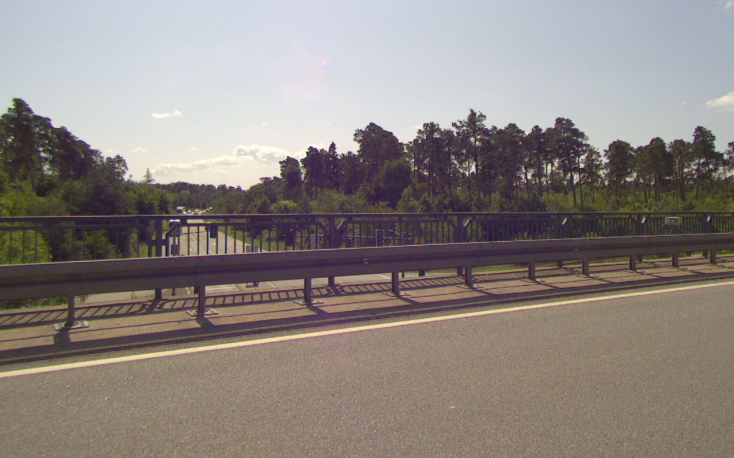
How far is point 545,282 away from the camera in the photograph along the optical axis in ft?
28.7

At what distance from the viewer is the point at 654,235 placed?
10388mm

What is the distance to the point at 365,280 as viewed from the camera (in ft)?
27.9

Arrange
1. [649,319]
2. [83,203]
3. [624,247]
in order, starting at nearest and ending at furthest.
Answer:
[649,319]
[624,247]
[83,203]

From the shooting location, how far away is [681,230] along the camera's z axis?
1083 cm

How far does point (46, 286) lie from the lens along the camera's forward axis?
16.7ft

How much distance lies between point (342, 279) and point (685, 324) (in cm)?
436

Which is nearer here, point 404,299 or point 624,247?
point 404,299

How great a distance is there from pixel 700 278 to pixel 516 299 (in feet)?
14.2

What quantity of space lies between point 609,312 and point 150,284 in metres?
5.30

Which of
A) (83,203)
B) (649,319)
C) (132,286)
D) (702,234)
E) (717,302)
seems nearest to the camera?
(132,286)

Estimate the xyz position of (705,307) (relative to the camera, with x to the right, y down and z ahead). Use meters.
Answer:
(4.39, 0.96, 7.67)

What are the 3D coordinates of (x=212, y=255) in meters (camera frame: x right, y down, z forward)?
(-1.65, 0.27, 5.94)

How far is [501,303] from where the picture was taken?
738 cm

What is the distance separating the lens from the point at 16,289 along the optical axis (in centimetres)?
499

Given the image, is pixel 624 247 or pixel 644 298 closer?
pixel 644 298

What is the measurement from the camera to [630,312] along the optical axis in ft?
23.4

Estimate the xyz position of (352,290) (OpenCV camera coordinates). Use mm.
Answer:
(-211, 784, 7621)

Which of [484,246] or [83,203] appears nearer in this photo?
[484,246]

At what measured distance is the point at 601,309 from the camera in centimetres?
720

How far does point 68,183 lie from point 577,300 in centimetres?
8187

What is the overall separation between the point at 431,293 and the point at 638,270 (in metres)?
4.76

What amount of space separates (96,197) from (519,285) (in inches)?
2930
